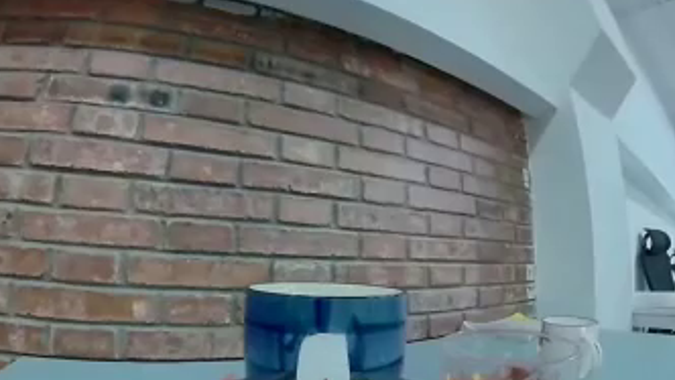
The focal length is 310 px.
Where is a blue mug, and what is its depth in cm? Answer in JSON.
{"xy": [283, 313], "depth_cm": 11.8}
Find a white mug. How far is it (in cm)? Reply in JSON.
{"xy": [560, 328], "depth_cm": 31.9}
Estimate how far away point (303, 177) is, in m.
0.563
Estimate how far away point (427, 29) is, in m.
0.560
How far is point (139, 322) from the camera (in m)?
0.429
